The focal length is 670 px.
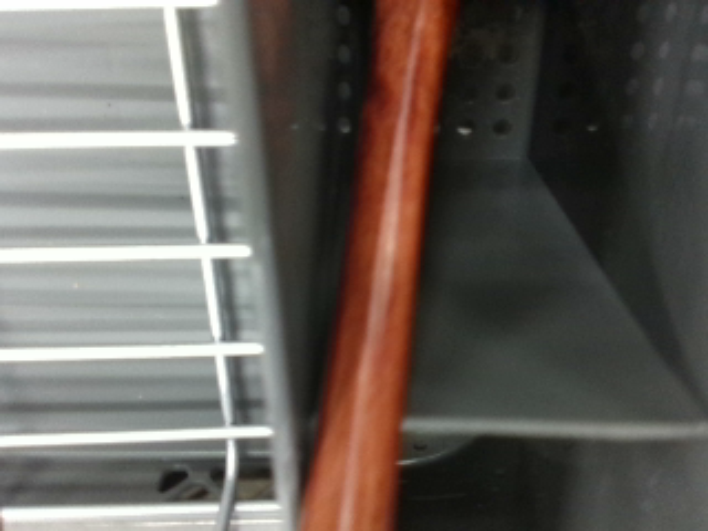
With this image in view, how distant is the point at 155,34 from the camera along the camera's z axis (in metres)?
0.163

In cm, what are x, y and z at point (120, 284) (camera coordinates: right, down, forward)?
(-7.1, 0.6, 19.8)

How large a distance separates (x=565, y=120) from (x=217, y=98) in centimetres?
8.4

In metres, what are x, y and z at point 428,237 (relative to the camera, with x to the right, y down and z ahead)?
(0.012, -0.005, 0.124)

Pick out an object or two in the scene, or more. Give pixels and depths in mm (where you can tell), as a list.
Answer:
- caddy (532, 288): 107 mm
- reddish-brown wooden spoon (377, 266): 77 mm
- silver rack wires (111, 255)

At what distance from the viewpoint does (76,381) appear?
21.4 centimetres

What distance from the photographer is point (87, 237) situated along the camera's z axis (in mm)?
190

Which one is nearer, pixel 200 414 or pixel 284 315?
pixel 284 315

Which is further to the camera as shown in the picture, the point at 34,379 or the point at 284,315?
the point at 34,379

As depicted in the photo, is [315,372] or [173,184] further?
[173,184]

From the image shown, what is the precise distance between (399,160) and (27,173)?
5.49 inches

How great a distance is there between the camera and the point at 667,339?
0.299 ft

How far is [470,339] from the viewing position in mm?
95

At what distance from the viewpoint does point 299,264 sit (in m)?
0.074

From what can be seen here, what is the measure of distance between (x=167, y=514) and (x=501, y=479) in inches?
3.86

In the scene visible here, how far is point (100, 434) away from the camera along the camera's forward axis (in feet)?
0.664

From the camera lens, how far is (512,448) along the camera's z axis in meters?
0.183

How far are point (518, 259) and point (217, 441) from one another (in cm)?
14.0
